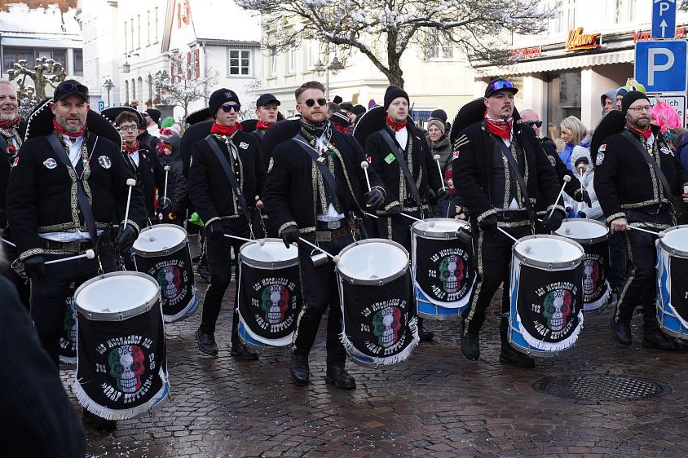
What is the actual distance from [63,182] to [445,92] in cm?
2978

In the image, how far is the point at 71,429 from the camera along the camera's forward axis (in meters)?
2.09

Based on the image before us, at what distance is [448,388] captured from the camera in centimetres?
634

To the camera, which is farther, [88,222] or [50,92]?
[50,92]

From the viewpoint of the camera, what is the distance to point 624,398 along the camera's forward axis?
6.02 metres

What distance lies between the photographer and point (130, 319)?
16.9 feet

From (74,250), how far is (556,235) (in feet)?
10.5

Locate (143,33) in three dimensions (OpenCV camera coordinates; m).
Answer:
(-13.75, -13.47, 64.49)

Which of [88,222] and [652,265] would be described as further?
[652,265]

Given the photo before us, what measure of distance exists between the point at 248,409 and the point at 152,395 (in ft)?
2.70

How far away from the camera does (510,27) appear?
21.5 meters

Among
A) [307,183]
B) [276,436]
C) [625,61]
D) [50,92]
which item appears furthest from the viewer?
[50,92]

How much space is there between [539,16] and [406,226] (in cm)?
1479

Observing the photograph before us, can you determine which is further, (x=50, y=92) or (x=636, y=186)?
(x=50, y=92)

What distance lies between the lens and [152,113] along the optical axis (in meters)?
16.7

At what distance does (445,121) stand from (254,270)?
6.51m

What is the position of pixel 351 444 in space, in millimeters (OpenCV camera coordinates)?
(43, 1190, 5221)

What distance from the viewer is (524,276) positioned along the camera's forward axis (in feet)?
20.8

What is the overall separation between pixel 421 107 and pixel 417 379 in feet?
91.8

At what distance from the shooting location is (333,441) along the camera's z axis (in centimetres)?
529

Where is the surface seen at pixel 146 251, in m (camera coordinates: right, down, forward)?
(-1.69, 0.19, 8.05)

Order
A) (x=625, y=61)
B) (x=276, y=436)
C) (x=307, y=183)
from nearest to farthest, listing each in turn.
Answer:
(x=276, y=436) < (x=307, y=183) < (x=625, y=61)

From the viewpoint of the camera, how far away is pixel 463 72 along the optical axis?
34.6m
